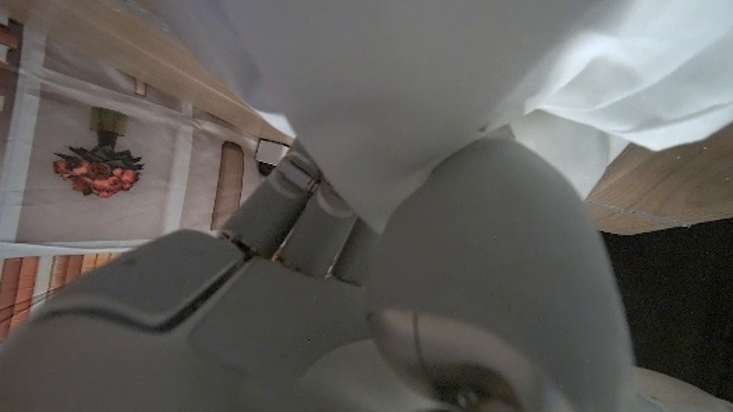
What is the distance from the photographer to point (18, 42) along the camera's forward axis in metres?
0.369

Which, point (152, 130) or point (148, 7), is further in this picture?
point (152, 130)

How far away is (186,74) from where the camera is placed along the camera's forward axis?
365mm

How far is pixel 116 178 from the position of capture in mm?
465

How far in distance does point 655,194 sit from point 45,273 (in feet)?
2.272

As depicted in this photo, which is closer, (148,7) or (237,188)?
(148,7)

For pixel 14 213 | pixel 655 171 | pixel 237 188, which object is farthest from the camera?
pixel 237 188

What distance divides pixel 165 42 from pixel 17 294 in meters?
0.364

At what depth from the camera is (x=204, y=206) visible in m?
0.582

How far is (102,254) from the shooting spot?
1.534 feet

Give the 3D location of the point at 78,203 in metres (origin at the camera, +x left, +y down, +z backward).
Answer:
(0.382, -0.002, -0.435)

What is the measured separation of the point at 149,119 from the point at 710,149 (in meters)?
0.618

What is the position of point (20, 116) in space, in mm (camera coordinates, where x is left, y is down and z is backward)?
(395, -95, -378)

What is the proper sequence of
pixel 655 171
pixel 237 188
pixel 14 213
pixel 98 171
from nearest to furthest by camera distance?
pixel 655 171, pixel 14 213, pixel 98 171, pixel 237 188

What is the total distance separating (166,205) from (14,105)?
0.652ft

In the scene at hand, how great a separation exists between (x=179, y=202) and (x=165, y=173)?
2.01 inches

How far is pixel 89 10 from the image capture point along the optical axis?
0.265 metres

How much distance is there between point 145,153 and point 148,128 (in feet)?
0.115

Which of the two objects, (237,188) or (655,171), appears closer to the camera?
(655,171)

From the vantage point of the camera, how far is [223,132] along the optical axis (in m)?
0.591

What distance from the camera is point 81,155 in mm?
430

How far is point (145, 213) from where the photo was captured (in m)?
0.504

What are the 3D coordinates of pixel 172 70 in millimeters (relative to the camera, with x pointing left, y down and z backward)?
(219, -142, -365)
